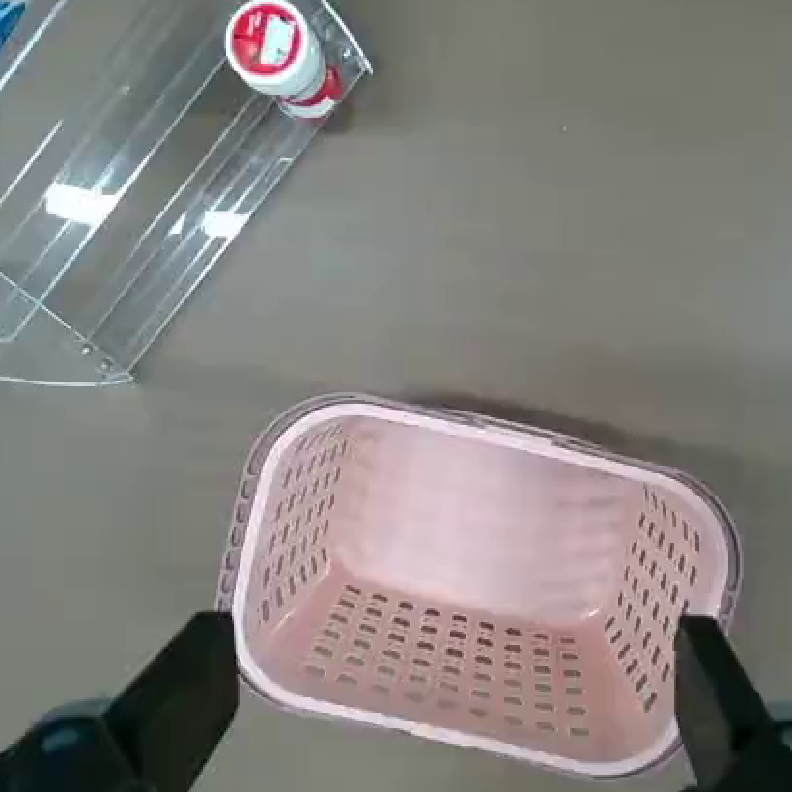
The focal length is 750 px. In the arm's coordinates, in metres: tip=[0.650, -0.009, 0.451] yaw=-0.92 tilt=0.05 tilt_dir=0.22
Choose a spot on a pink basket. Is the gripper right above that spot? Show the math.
Pink basket: pixel (480, 431)
Where the gripper would land: (483, 431)
Error right in the image ≈ -0.001 m
Error up in the image ≈ 0.000 m
Image right, in the arm's axes = (cos(yaw), sin(yaw)) = (cos(-0.92), sin(-0.92)) = (0.606, -0.796)
Image up, in the arm's axes = (-sin(yaw), cos(yaw)) = (0.796, 0.606)
Move = error right × image right + error up × image up = -0.001 × (0.606, -0.796) + 0.000 × (0.796, 0.606) = (-0.001, 0.001) m
New position = tip + move = (0.650, -0.009) + (-0.001, 0.001) = (0.649, -0.008) m
Length of the move = √((-0.001)² + 0.001²) = 0.001 m
Lined up (within 0.02 m)? 0.001 < 0.02, so yes
